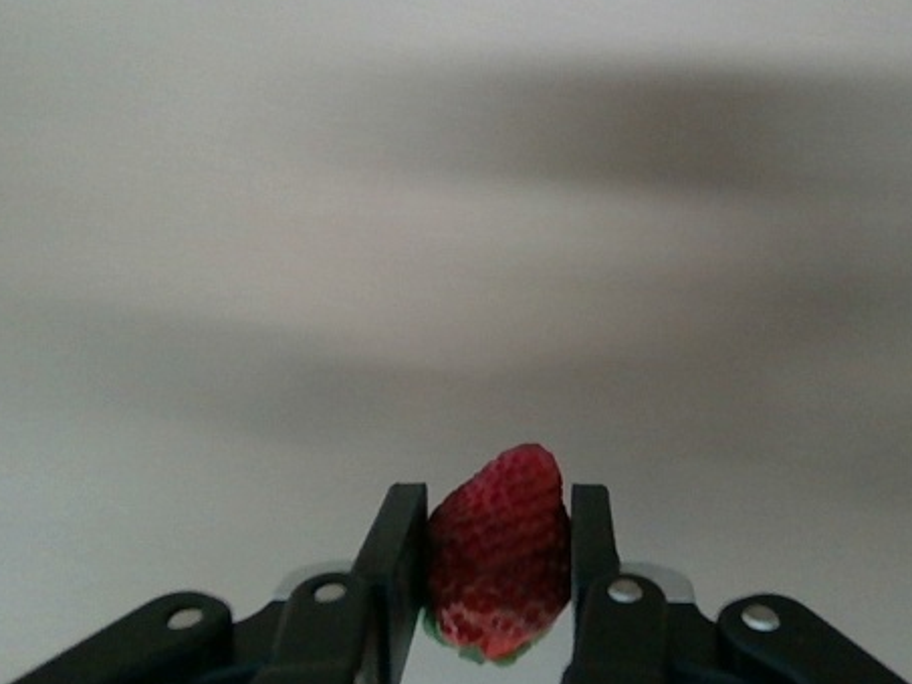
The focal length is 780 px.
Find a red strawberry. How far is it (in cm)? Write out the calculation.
Pixel: (501, 529)
Edge pixels: (499, 457), (499, 660)
Size in pixels = 660 - 457 = 203 px
True size ≈ 3.6 cm
Distance from the camera = focal length * true size / size in pixels = 780 * 3.6 / 203 = 13.8 cm
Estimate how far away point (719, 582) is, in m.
0.24
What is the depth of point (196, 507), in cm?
25.5
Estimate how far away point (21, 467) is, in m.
0.26
